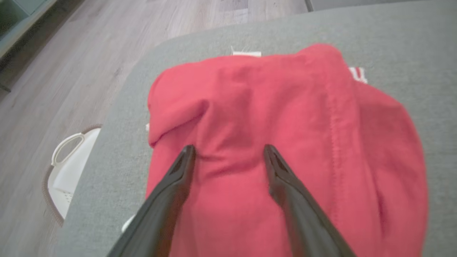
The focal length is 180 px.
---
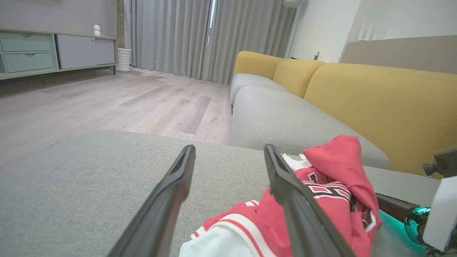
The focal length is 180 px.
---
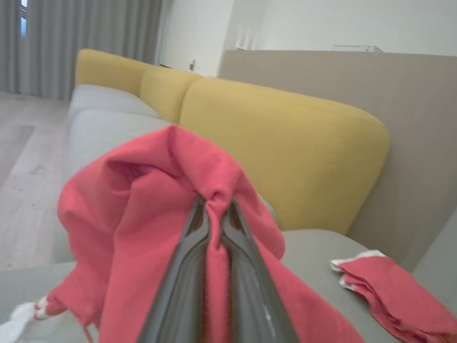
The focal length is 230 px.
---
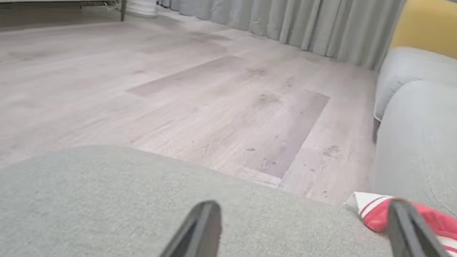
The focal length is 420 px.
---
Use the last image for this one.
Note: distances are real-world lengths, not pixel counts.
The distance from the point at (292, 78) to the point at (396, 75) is 87.6 centimetres.
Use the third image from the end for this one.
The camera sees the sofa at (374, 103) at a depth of 81.2 centimetres.
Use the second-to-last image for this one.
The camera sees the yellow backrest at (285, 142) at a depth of 76.9 centimetres.
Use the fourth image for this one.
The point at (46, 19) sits 254.8 centimetres from the camera.
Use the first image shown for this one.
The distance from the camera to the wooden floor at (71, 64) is 102.4 centimetres.
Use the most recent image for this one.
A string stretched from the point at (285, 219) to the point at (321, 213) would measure 5.1 centimetres.
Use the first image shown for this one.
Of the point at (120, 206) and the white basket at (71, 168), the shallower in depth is the point at (120, 206).
